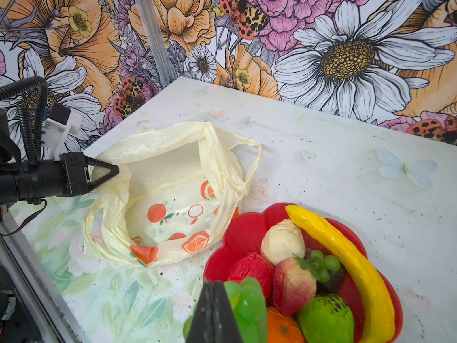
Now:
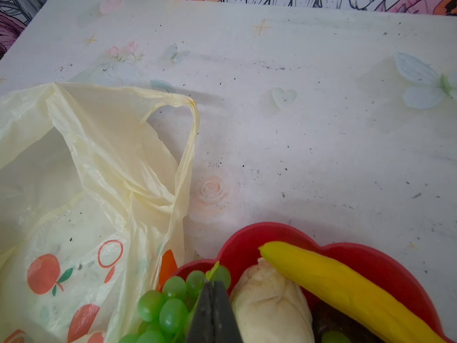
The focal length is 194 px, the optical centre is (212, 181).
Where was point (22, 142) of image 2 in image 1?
[187, 141]
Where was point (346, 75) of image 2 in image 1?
[347, 152]
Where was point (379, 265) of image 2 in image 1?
[343, 231]
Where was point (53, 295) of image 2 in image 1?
[160, 224]
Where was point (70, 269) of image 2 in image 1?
[171, 214]
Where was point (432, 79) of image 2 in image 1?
[397, 164]
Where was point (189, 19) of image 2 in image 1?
[259, 105]
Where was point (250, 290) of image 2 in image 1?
[278, 225]
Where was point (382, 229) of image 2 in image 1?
[355, 231]
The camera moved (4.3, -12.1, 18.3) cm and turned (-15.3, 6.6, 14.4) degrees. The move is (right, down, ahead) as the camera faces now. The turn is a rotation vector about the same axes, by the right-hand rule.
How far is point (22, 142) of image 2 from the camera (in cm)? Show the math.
Same point in image 1: (187, 141)
Lens distortion: small
With the camera's turn undone = (187, 141) rotated by (15.3, -6.6, -14.4) degrees = (143, 93)
Disparity in x = 143 - 22 = 121 px
Pixels from centre = 143 - 212 = -69 px
Depth = (focal length * move right - pixels from centre * move ahead) / disparity = (194 * 4.3 - (-69) * 18.3) / 121 = (834.2 - (-1262.7)) / 121 = 2096.9 / 121 = 17.3 cm
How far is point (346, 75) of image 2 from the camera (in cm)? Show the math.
Same point in image 1: (347, 152)
Lens distortion: small, but non-square pixels can throw off triangulation
Depth by eye ≈ 26.5 cm
